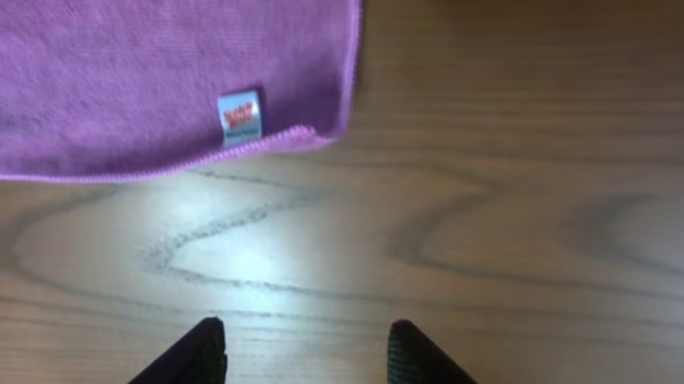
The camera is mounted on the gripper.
how far the cloth at (76, 73) from gripper fingers
Roughly is fine.
7 inches
Checking alignment with the tag: does the arm go left or right?
left
To point my fingers straight at the tag, up or down in my image?
up
